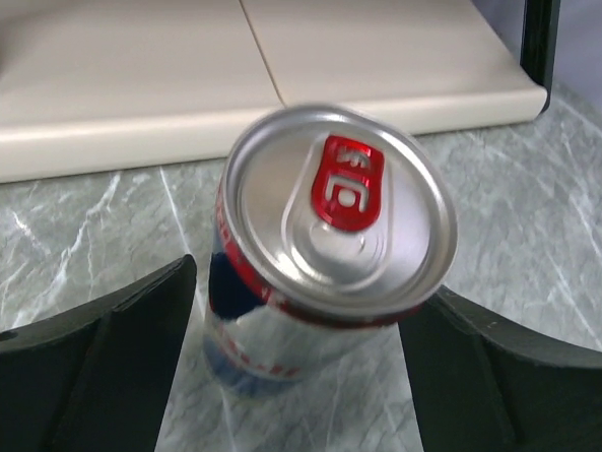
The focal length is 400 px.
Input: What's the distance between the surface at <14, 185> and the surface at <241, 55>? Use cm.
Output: 15.0
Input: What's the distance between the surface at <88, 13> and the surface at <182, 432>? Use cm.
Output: 24.3
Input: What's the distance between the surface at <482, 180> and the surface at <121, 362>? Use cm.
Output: 27.4
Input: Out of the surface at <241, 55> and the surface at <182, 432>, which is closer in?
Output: surface at <182, 432>
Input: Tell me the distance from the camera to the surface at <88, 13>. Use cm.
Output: 24.3
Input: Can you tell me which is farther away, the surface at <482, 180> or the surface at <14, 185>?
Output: surface at <482, 180>
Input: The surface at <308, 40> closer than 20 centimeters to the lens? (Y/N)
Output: N
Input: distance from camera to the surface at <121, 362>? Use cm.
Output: 9.4
